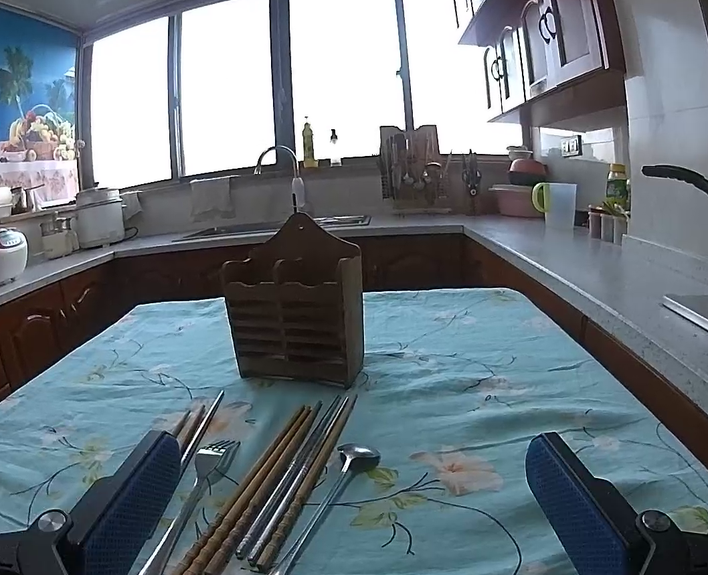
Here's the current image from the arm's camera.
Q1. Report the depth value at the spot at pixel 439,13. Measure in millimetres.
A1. Approximately 1898 millimetres

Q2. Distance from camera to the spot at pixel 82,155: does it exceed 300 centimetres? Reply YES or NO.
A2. NO

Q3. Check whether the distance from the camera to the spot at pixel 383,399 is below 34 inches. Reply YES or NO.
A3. YES

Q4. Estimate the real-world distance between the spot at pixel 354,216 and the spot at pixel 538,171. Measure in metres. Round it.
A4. Approximately 0.90 metres

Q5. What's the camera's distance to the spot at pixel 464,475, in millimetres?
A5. Approximately 281 millimetres

